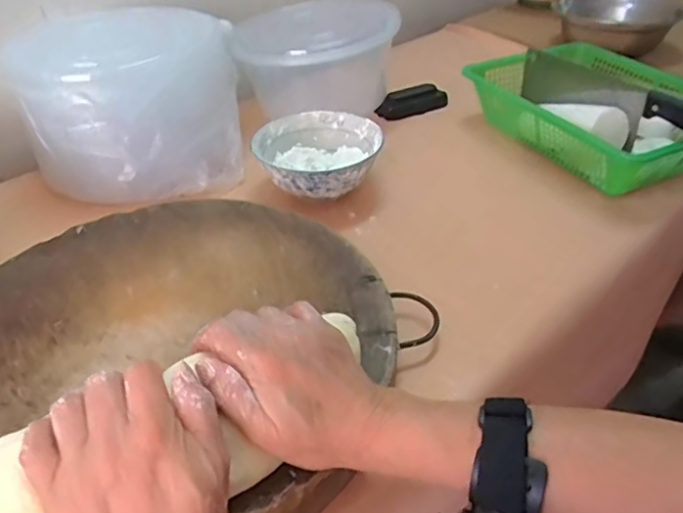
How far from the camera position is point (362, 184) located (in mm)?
647

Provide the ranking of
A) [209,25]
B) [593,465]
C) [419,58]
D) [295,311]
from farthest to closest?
[419,58] > [209,25] > [295,311] > [593,465]

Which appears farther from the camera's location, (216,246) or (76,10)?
(76,10)

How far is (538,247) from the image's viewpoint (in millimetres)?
598

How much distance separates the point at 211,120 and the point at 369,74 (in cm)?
23.4

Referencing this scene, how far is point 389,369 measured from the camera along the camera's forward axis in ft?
1.34

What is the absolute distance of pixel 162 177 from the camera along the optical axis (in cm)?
63.1

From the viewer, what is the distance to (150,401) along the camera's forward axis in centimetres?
29.8

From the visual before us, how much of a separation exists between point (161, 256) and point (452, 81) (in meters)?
0.60

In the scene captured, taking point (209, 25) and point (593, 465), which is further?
point (209, 25)

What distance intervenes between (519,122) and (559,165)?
7.4 cm

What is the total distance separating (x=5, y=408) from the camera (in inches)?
15.26

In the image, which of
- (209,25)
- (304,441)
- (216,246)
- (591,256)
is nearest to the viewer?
(304,441)

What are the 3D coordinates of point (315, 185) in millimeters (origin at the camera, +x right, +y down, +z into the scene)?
(-27, -75, 600)

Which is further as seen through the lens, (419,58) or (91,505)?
(419,58)

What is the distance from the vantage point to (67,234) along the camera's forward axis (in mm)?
546

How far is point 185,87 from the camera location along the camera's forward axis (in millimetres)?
646

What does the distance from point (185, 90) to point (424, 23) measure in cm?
122.2

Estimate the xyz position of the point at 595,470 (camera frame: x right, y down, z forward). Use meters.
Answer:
(0.122, 0.103, 0.273)

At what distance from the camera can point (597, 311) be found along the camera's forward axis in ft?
1.98

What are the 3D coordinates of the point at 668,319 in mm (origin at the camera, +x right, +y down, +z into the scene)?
(570, 110, 989)

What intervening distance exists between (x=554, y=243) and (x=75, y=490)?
1.616 feet

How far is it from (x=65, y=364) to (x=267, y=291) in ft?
0.53
